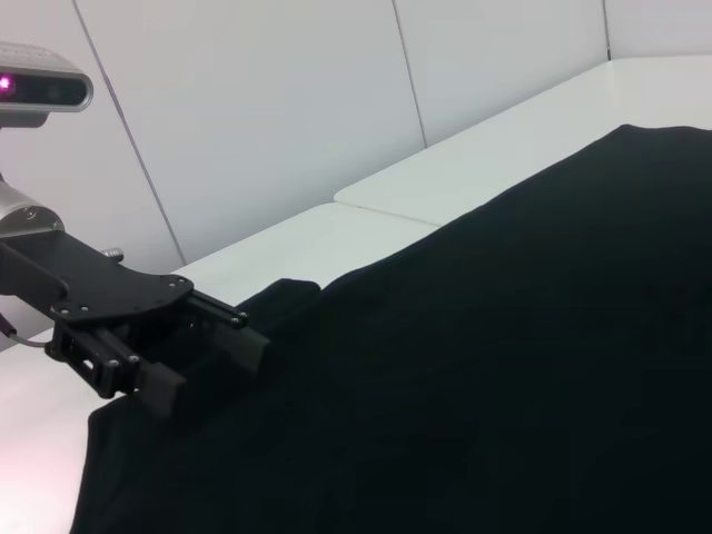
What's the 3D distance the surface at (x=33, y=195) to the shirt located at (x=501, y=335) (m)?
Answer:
0.550 metres
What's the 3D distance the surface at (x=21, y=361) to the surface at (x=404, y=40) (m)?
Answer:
0.640 metres
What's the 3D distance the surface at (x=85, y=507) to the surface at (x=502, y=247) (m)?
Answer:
0.390 metres
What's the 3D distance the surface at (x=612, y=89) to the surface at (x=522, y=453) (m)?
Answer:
0.784 metres
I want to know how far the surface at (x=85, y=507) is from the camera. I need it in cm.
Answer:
42.5 centimetres
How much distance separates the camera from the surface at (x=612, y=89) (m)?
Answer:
0.999 metres
